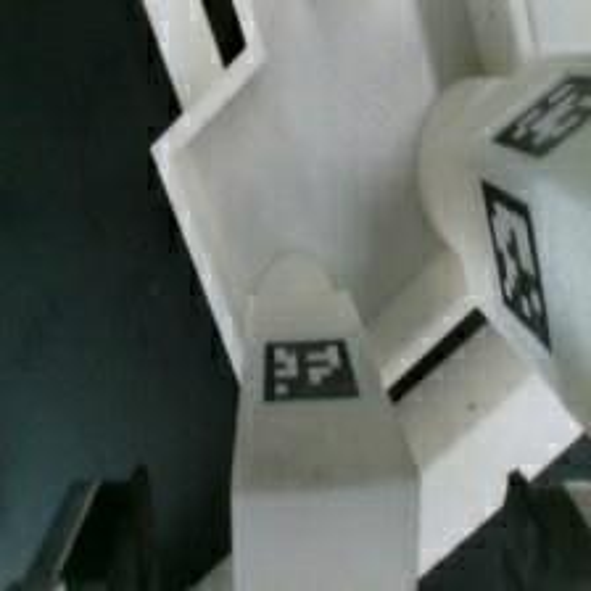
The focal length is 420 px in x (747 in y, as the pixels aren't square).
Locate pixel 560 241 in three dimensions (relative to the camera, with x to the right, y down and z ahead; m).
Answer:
(0.045, -0.005, 0.073)

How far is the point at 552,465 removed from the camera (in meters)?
0.171

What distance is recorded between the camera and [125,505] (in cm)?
7.4

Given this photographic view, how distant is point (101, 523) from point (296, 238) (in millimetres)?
89

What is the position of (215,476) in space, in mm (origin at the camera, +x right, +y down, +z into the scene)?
(-33, 41, 162)

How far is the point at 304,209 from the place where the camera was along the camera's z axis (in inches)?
5.72

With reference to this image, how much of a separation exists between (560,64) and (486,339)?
66 millimetres

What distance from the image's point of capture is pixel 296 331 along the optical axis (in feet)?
0.362

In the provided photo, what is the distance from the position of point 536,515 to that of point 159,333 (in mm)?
122

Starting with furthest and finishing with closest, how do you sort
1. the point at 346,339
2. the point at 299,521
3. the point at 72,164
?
1. the point at 72,164
2. the point at 346,339
3. the point at 299,521

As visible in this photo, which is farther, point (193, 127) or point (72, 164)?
point (72, 164)

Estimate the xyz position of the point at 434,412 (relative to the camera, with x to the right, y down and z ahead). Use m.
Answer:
(0.048, 0.024, 0.148)

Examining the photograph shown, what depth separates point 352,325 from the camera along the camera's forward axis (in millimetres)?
111

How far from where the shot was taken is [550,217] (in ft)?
0.245

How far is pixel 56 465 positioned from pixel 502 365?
6.42 inches

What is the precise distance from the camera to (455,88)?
13.9 centimetres

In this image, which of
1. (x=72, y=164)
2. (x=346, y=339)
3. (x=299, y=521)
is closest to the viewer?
(x=299, y=521)

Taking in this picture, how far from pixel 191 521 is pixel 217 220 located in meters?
0.069

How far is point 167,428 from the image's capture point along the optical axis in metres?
0.158

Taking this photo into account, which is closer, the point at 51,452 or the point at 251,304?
the point at 251,304

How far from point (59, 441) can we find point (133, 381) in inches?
1.22

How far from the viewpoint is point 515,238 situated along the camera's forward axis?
91mm

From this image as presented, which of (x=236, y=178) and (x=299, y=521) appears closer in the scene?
(x=299, y=521)
